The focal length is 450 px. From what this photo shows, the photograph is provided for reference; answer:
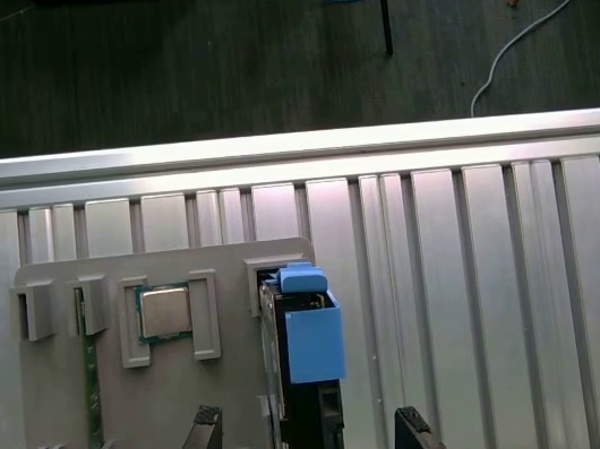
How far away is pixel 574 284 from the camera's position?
34.4 centimetres

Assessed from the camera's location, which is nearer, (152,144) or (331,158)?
(331,158)

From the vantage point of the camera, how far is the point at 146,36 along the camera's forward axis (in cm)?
113.3

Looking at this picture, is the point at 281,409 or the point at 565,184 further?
the point at 565,184

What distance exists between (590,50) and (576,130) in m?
1.171

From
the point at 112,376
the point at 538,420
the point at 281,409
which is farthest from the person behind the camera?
the point at 538,420

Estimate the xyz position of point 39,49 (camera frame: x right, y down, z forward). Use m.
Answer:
(-0.662, -0.446, 1.100)

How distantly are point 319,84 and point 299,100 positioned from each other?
0.070 m

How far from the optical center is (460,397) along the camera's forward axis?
1.074 ft

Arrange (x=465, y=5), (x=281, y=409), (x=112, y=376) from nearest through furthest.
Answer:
(x=281, y=409)
(x=112, y=376)
(x=465, y=5)

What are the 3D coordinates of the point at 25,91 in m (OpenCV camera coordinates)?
(-0.690, -0.336, 1.087)

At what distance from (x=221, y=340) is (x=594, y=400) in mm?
279

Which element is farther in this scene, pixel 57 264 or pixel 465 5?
pixel 465 5

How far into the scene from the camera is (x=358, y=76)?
1.187 meters

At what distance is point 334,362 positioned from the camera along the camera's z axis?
0.538ft

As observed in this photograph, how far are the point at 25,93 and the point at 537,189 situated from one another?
3.875 feet

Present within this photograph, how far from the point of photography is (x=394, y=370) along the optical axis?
324 millimetres

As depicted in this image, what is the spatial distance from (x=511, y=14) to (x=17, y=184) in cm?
135.4

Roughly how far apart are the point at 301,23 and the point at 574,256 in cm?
102.9

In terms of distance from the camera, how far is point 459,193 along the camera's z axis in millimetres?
344

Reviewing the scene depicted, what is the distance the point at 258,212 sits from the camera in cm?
32.2

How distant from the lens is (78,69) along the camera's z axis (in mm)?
1106

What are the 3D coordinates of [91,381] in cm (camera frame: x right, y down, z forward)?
(-13.4, 10.1, 27.8)
